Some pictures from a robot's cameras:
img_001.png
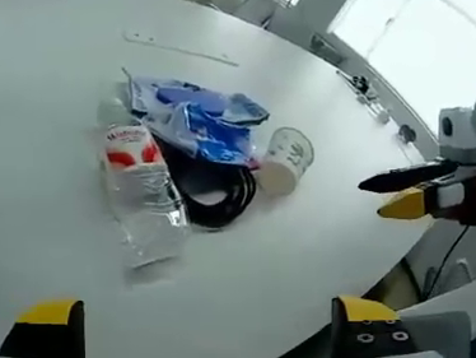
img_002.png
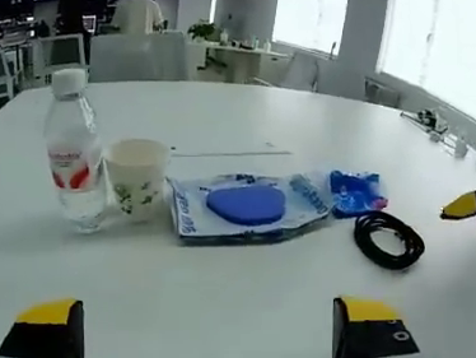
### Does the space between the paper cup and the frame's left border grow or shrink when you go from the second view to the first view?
Grow.

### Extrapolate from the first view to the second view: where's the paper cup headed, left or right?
Left.

